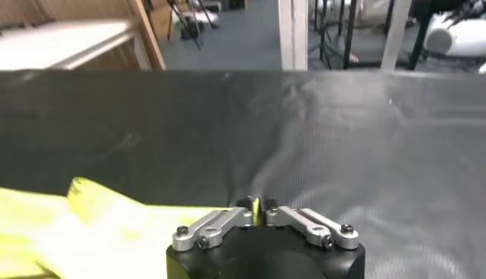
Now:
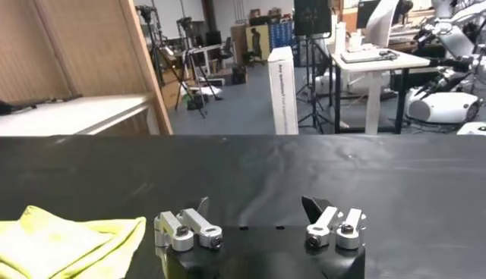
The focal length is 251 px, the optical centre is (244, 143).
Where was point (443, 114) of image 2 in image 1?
[465, 47]
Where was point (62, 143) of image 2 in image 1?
[31, 80]
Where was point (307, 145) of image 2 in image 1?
[332, 86]
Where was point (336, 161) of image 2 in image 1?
[370, 107]
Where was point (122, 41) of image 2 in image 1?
out of view
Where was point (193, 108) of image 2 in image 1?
[187, 38]
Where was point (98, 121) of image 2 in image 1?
[76, 52]
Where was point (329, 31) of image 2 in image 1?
out of view
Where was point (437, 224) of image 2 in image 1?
out of view
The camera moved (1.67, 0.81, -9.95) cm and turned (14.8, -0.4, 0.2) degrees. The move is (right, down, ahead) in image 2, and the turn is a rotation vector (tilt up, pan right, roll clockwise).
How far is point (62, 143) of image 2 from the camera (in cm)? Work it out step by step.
In image 1: (31, 80)
Lens distortion: small
With the camera's turn undone = (31, 80) rotated by (-14.8, 0.4, -0.2) degrees = (40, 147)
Shift in x = 40 − 62 = -22 px
Pixels from centre = 40 − 244 = -204 px
Depth = (focal length × move right − pixels from centre × move ahead) ÷ shift = (251 × 1.67 − (-204) × (-9.95)) ÷ (-22) = (419.17 − 2029.8) ÷ (-22) = -1610.63 ÷ (-22) = 73.2 cm
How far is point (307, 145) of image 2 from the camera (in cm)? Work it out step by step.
In image 1: (332, 86)
Lens distortion: small
With the camera's turn undone = (332, 86) rotated by (-14.8, 0.4, -0.2) degrees = (332, 151)
Shift in x = 332 − 307 = 25 px
Pixels from centre = 332 − 244 = 88 px
Depth = (focal length × move right − pixels from centre × move ahead) ÷ shift = (251 × 1.67 − 88 × (-9.95)) ÷ 25 = (419.17 − (-875.6)) ÷ 25 = 1294.77 ÷ 25 = 51.8 cm
